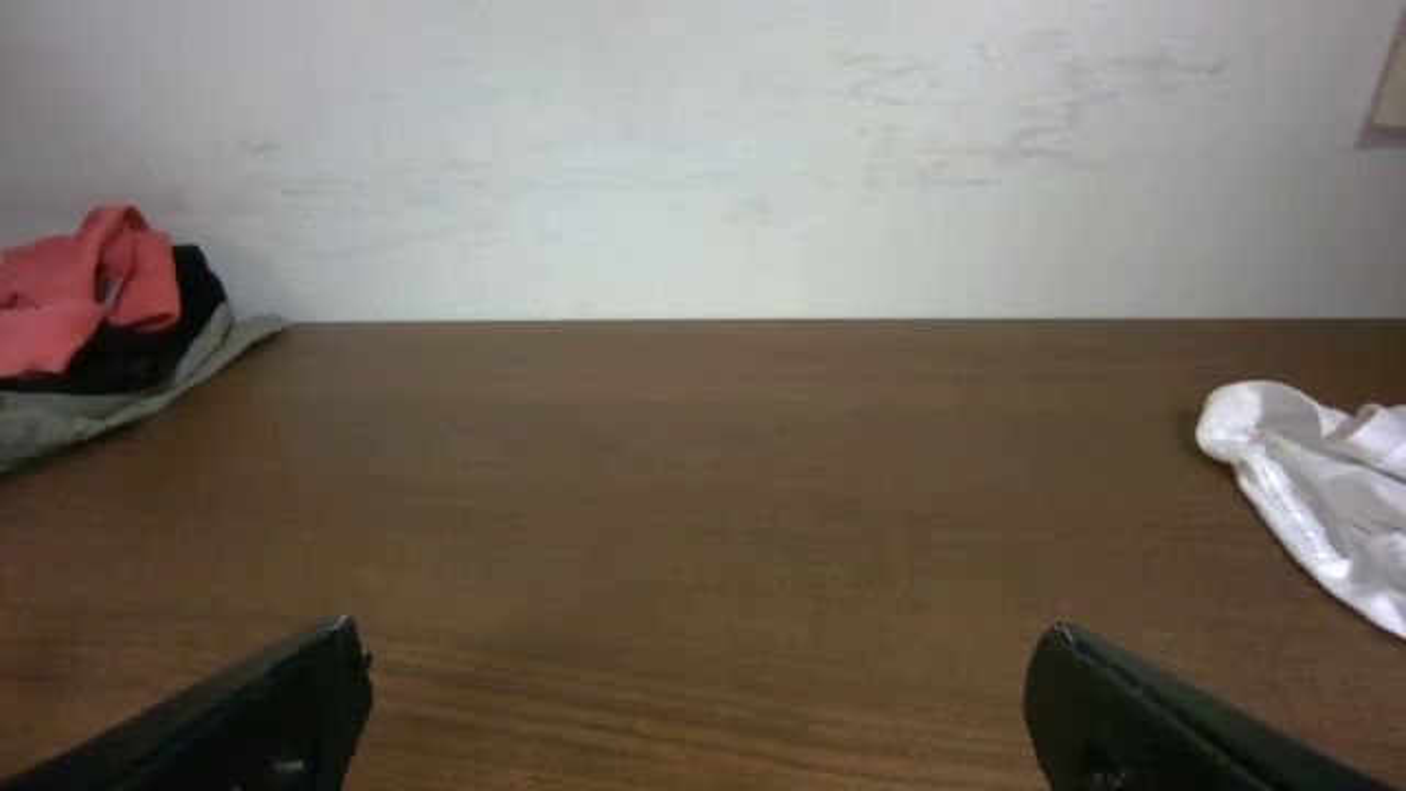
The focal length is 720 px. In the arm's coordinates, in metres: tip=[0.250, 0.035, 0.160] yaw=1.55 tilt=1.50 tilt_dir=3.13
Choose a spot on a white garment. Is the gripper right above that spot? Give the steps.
White garment: at (1314, 458)
Spot straight below the gripper: below the image
Error right in the image ~ 0.304 m
Error up in the image ~ 0.239 m
Image right, in the arm's axes = (cos(yaw), sin(yaw)) = (cos(1.55), sin(1.55)) = (0.021, 1.000)
Image up, in the arm's axes = (-sin(yaw), cos(yaw)) = (-1.000, 0.021)
Move = error right * image right + error up * image up = 0.304 * (0.021, 1.000) + 0.239 * (-1.000, 0.021) = (-0.233, 0.309) m
Goal = tip + move = (0.250, 0.035) + (-0.233, 0.309) = (0.017, 0.344) m
Length of the move = sqrt((-0.233)**2 + 0.309**2) = 0.387 m
Lined up (within 0.02 m)? 0.387 >= 0.02, so no
